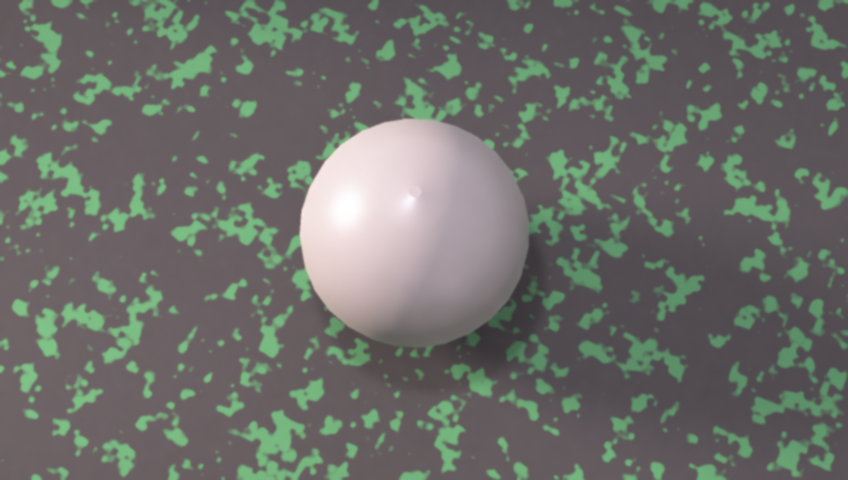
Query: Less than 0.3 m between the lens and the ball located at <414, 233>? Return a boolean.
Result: false
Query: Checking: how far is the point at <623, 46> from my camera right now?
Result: around 0.537 m
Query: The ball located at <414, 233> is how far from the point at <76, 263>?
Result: around 0.135 m
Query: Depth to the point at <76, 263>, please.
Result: around 0.508 m
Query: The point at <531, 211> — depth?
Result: around 0.516 m
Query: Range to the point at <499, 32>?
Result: around 0.539 m
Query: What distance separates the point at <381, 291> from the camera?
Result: around 0.444 m
